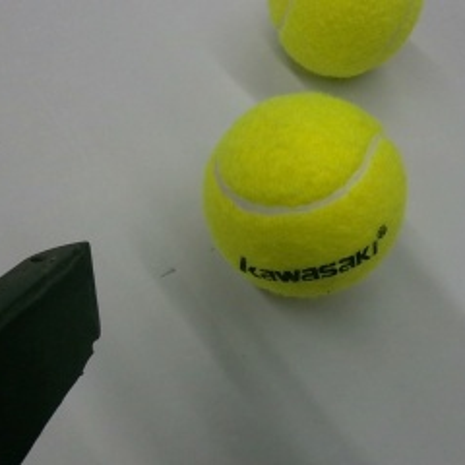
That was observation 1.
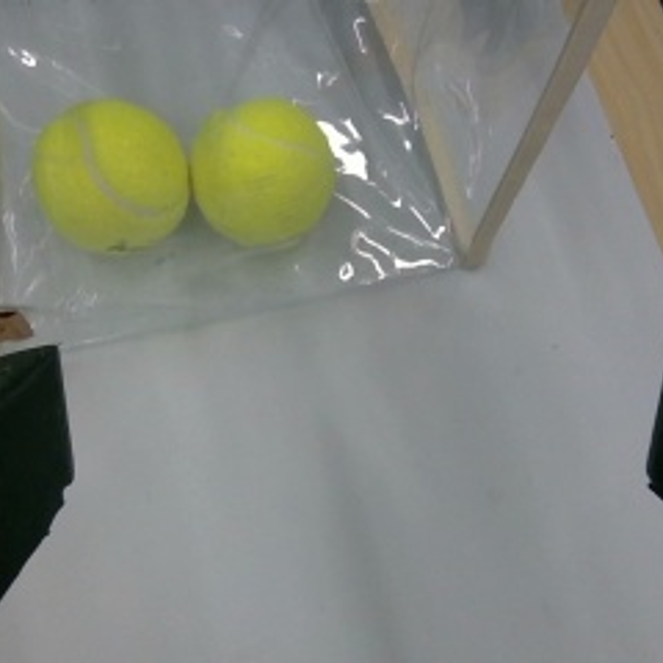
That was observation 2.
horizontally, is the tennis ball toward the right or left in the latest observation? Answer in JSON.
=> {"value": "left"}
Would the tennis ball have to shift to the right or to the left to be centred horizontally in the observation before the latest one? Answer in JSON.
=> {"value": "left"}
